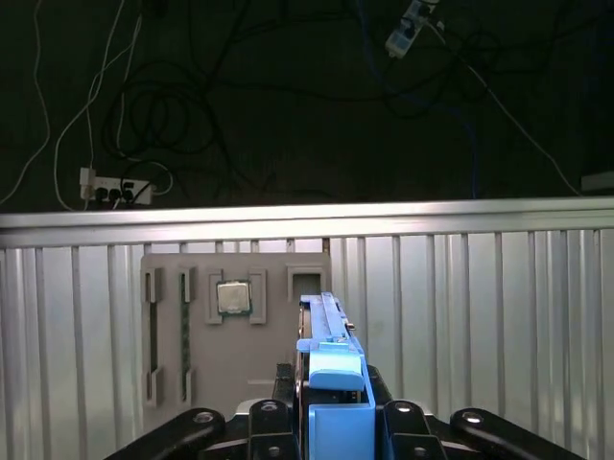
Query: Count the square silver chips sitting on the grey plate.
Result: There is one square silver chip on the grey plate.
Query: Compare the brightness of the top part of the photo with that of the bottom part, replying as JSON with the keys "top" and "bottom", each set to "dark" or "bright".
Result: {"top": "dark", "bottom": "bright"}
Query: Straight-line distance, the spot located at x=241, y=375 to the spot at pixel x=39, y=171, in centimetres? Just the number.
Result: 121.0
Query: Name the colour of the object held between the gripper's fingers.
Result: The object in the gripper is light blue.
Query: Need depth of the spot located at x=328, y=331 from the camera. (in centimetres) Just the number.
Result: 16.4
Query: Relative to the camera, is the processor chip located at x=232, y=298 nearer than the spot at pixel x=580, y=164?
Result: yes
